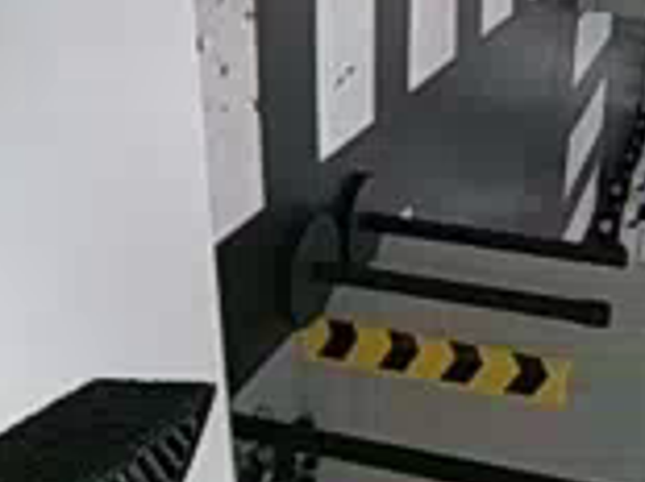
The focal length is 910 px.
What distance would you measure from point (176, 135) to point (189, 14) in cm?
8.0

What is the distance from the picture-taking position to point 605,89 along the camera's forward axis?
8614mm

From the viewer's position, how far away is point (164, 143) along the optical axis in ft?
2.041

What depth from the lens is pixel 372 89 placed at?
9.690 feet

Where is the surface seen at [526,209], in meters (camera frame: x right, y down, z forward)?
(1.308, -0.193, 5.727)

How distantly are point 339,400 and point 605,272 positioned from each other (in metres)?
1.021

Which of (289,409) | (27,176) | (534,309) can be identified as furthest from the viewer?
(289,409)

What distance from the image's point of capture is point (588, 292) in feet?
9.894

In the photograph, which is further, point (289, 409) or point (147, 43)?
point (289, 409)

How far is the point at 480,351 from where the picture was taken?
101.10 inches

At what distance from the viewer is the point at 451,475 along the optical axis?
69.35 inches

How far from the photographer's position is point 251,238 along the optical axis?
241.1 cm

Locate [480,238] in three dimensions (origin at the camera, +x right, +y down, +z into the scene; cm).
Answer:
(50.4, -0.4, 286.5)

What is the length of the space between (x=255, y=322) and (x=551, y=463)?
3.030ft

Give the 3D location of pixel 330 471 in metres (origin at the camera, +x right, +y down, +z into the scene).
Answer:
(0.044, 0.703, 2.926)

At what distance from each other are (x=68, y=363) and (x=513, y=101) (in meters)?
4.543

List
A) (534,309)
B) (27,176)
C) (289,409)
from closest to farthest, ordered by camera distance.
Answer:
(27,176), (534,309), (289,409)

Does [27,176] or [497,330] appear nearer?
[27,176]

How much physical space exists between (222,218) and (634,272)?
1.526 metres

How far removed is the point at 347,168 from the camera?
2884mm

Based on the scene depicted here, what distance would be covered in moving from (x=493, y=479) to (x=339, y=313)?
115.5cm

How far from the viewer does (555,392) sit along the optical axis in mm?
2473

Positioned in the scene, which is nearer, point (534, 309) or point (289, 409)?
point (534, 309)
